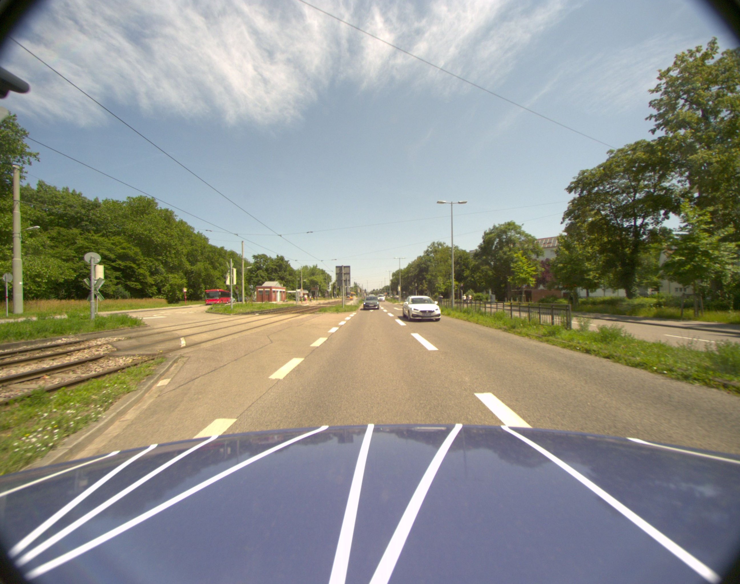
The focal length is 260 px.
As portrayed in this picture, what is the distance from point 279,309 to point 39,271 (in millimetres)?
21345

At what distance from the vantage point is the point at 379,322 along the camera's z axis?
14.9m

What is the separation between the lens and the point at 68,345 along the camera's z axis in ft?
28.7

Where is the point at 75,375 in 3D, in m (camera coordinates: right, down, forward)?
(-6.57, 1.78, 5.77)

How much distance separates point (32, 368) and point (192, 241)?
7882 cm

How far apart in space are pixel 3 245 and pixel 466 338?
41.6 metres

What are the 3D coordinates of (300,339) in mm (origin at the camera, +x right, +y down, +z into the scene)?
(-2596, 1631, 9520)

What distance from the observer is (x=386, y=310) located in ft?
86.7

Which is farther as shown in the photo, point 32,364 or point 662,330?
point 662,330

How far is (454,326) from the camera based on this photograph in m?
12.9

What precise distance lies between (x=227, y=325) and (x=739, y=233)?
28.6 metres

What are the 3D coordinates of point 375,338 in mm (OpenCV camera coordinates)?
(150, 1614, 9575)

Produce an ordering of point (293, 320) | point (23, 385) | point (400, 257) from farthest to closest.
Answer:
1. point (400, 257)
2. point (293, 320)
3. point (23, 385)

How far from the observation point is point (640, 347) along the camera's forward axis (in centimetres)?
663

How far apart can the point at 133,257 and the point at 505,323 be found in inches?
2355

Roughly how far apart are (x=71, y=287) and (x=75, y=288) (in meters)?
0.42

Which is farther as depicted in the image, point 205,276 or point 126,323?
point 205,276

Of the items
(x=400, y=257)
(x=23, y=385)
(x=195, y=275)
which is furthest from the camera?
(x=195, y=275)

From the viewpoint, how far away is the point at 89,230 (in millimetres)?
50338

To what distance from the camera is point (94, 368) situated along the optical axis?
6093mm

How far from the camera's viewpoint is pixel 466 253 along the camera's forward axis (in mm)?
68492

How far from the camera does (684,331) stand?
11119 mm

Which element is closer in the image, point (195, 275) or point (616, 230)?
point (616, 230)
